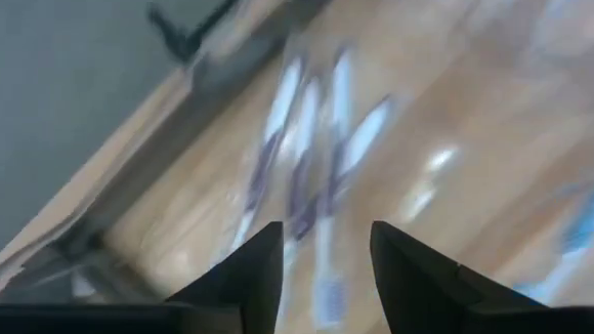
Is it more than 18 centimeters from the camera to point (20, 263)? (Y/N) Y
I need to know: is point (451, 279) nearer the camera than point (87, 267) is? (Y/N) Y
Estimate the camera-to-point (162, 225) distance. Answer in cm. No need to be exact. The depth is 24 centimeters.
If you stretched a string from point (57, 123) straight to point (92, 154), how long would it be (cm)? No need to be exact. Estimated: 4 centimeters.
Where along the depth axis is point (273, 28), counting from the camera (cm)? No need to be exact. Looks like 22 centimeters.
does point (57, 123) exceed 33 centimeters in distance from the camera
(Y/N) N
